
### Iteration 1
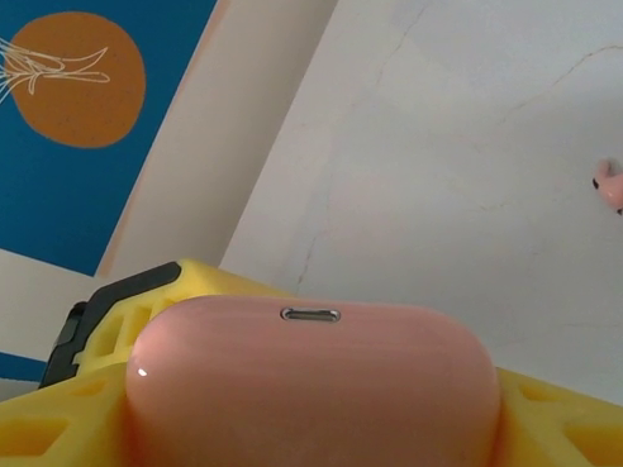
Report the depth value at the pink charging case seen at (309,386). About 71mm.

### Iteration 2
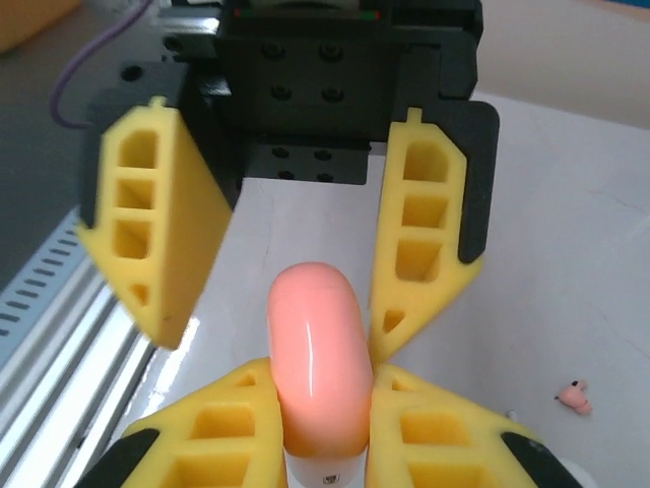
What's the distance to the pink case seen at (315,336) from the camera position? About 76mm.
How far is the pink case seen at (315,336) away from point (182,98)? About 73mm.

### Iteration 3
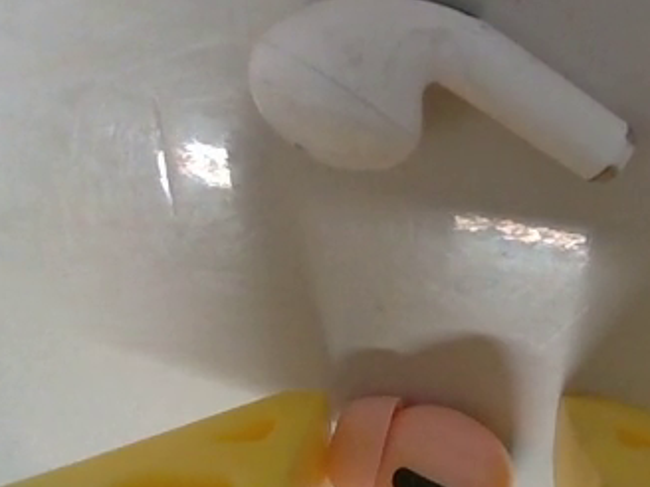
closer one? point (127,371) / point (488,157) Point (488,157).
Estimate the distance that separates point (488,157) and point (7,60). About 49mm.
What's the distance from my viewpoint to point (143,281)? About 95mm.
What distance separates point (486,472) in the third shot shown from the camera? About 87mm.
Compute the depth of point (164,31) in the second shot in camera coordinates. About 115mm.
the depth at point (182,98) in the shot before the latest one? About 105mm.
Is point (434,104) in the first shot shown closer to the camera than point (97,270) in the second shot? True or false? False.
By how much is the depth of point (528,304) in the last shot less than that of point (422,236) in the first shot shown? 281mm.
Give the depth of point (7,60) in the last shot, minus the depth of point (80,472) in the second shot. -165mm.
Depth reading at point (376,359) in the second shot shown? About 93mm.
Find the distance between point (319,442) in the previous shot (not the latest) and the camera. About 70mm.
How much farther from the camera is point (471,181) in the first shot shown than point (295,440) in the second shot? 282mm.
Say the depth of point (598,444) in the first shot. About 69mm.
